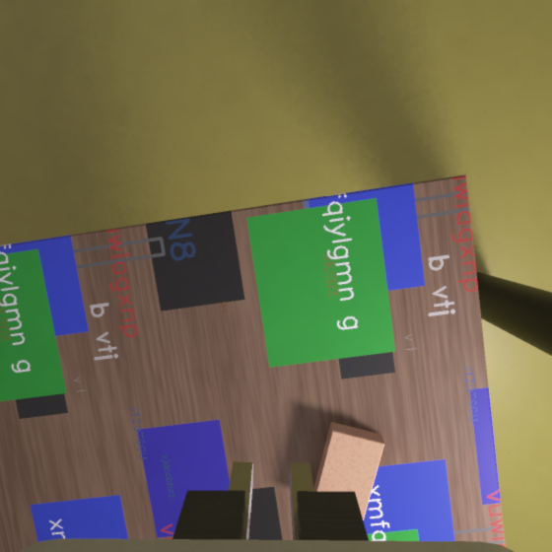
Question: What distance separates the box at <350, 462> from the camera?
Answer: 0.473 m

Question: Give me the range from the camera to the surface at <282, 155>.
Answer: 1.056 m

Question: how far away is the surface at <501, 361> from the camera in this shot
Answer: 1.078 m

Question: Distance, the surface at <80, 186> to the box at <350, 462>?
Answer: 0.899 m

Question: how far is the surface at <282, 155> from the surface at <471, 186> in real life
Answer: 0.421 m

Question: ok so the surface at <241, 333> and the surface at <80, 186>, which one is further away from the camera in this shot
Answer: The surface at <80, 186>

